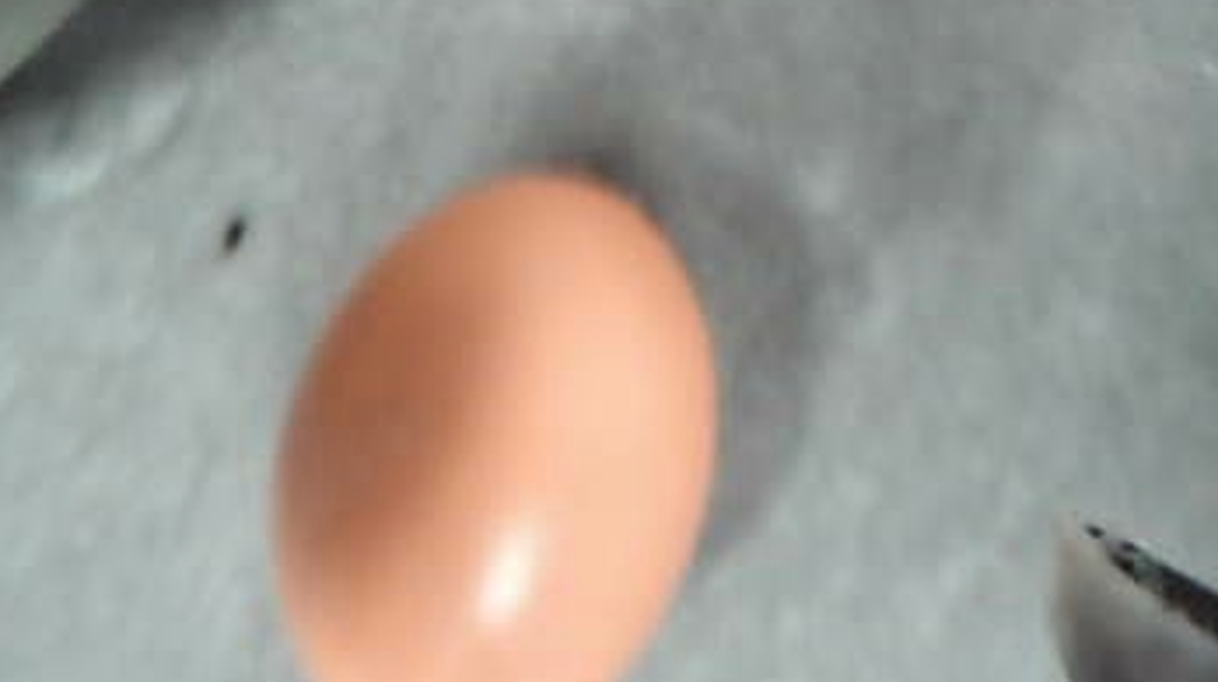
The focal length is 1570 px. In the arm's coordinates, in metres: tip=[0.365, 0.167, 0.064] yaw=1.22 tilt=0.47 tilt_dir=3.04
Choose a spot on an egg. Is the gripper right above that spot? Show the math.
Egg: at (502, 466)
Going straight down, the gripper lands at: (560, 544)
Offset right in the image: about -0.005 m
Offset up in the image: about 0.008 m
Image right, in the arm's axes = (cos(yaw), sin(yaw)) = (cos(1.22), sin(1.22)) = (0.344, 0.939)
Image up, in the arm's axes = (-sin(yaw), cos(yaw)) = (-0.939, 0.344)
Move = offset right * image right + offset up * image up = -0.005 * (0.344, 0.939) + 0.008 * (-0.939, 0.344) = (-0.009, -0.002) m
Goal = tip + move = (0.365, 0.167) + (-0.009, -0.002) = (0.356, 0.165) m
Distance to move = sqrt((-0.009)^2 + (-0.002)^2) = 0.009 m
Lined up (within 0.02 m)? 0.009 < 0.02, so yes
